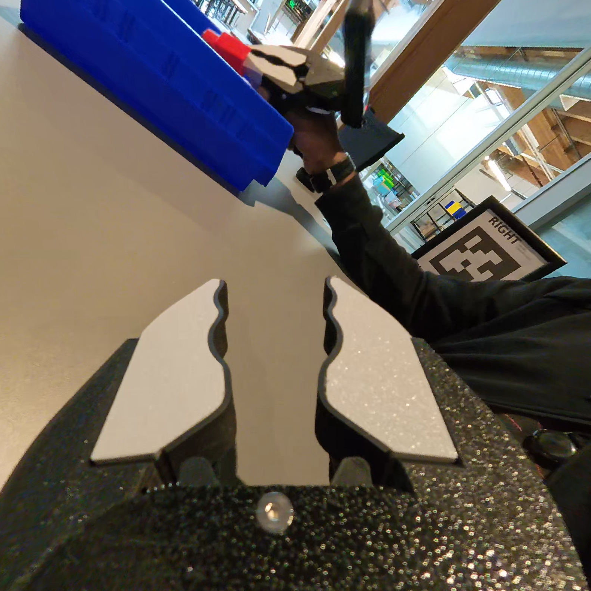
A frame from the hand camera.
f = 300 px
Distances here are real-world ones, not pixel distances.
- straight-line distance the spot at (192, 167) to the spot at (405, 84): 61.4 inches
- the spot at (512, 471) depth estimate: 2.4 inches
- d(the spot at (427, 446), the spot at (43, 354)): 6.2 inches
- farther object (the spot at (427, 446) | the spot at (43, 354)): the spot at (43, 354)
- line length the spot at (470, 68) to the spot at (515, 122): 80.1 inches
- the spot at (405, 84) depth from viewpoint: 59.2 inches
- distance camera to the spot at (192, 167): 13.9 inches
